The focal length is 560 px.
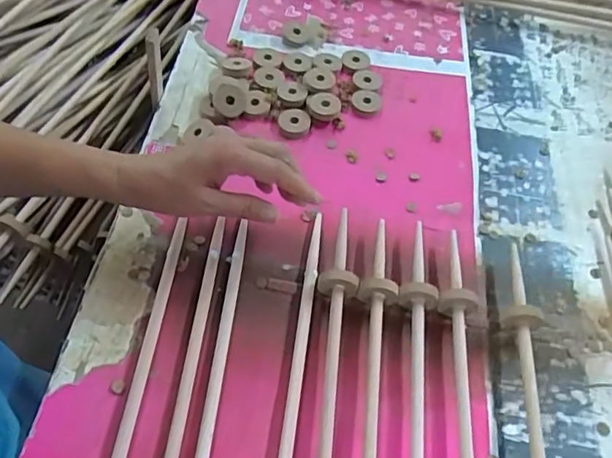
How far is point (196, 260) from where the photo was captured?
1.651 ft

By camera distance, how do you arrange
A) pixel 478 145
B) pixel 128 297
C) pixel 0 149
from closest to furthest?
pixel 0 149, pixel 128 297, pixel 478 145

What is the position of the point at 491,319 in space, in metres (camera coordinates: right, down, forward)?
(0.171, 0.084, 0.511)

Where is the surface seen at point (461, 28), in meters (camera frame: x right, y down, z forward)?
(0.202, -0.261, 0.724)

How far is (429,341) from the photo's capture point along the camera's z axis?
0.485m

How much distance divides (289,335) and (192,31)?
0.424 metres

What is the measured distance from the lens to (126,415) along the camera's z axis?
1.393ft

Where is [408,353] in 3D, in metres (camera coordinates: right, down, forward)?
(0.089, 0.108, 0.481)

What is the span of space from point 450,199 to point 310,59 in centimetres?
24.9

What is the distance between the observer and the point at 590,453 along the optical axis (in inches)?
17.55

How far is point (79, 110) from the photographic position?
0.798m

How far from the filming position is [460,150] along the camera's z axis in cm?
61.5

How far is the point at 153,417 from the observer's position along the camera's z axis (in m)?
0.427

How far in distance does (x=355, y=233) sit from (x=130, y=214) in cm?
21.9

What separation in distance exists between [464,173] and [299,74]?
0.222 m

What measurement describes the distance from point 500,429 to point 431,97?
38.2 centimetres

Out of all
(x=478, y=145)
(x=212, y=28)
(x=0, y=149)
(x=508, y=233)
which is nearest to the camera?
(x=0, y=149)

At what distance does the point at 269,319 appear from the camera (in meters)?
0.484

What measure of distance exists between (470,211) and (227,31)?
387 mm

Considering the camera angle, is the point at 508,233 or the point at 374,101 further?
the point at 374,101

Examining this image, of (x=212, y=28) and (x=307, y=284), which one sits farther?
(x=212, y=28)

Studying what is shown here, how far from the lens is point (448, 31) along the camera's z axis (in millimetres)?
720

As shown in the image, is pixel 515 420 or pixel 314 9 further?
pixel 314 9
